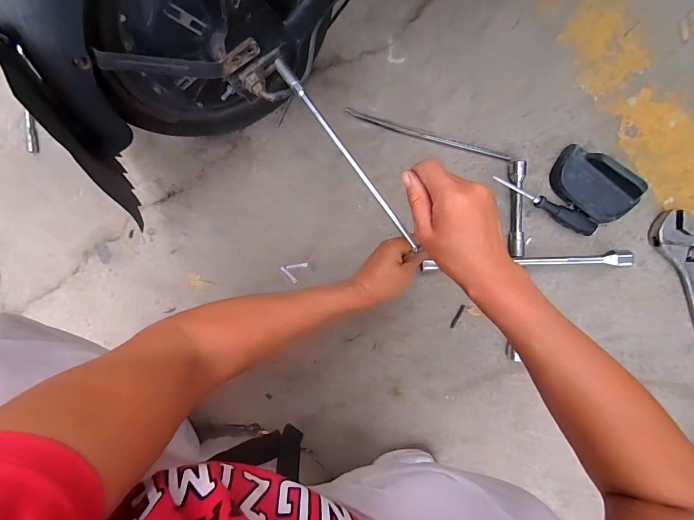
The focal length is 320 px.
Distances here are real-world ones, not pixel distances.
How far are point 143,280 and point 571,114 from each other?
0.823 meters

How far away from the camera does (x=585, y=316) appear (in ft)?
1.904

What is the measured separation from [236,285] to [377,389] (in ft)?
1.066

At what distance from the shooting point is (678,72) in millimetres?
547

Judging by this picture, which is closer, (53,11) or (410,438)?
(53,11)

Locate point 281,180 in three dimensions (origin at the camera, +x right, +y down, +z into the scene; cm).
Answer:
(-11.8, -14.4, 57.4)

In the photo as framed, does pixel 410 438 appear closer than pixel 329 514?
No

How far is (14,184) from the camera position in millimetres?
566

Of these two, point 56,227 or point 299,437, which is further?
point 56,227

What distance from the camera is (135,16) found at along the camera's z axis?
33.1 cm

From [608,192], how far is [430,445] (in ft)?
1.789

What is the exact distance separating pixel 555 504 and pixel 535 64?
79.5 cm

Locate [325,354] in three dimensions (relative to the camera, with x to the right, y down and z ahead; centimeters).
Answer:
(-3.9, 17.5, 58.2)

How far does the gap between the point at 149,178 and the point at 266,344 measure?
0.437 metres

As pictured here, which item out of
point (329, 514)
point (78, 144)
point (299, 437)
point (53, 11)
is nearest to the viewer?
point (329, 514)

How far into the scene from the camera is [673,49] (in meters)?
0.544

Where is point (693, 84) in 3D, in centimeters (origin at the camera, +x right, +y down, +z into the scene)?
(59.3, -30.2, 54.3)

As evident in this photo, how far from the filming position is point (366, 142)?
23.08 inches

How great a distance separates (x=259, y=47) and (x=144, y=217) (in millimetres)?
378

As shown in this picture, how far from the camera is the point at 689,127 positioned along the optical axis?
543mm

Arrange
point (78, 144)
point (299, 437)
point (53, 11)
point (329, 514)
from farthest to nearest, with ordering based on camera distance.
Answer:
point (299, 437) > point (78, 144) > point (53, 11) > point (329, 514)

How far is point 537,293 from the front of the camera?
0.283 metres

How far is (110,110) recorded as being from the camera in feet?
1.224
